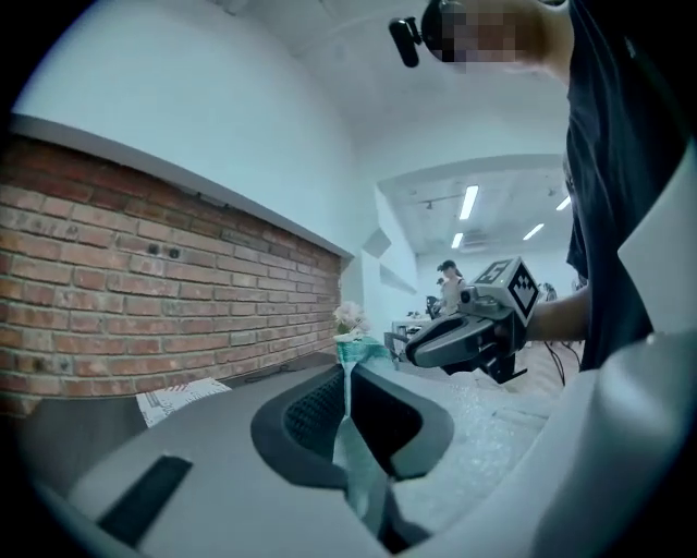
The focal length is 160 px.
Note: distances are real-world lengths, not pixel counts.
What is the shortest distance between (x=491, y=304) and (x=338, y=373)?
0.198 meters

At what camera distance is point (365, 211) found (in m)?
1.264

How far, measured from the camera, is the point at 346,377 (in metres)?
0.101

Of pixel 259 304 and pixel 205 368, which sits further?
pixel 259 304

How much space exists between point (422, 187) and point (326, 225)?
8.162 ft

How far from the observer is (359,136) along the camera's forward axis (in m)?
1.498

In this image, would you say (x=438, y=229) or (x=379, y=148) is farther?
(x=438, y=229)

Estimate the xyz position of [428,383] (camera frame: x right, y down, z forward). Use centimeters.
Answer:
(4.6, 5.8, 7.9)

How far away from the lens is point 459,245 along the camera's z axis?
164.85 inches

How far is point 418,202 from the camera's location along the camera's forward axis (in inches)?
113.88

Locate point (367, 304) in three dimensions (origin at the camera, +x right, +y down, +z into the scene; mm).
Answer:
(158, 186, 1234)

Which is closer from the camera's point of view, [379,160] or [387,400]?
[387,400]

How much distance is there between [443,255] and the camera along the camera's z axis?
14.904 ft

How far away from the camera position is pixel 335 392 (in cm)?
9.1

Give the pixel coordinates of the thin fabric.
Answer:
[352,435]

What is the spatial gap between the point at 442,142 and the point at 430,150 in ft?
0.495

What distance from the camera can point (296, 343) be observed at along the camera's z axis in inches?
32.59

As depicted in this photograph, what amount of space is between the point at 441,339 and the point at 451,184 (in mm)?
3225
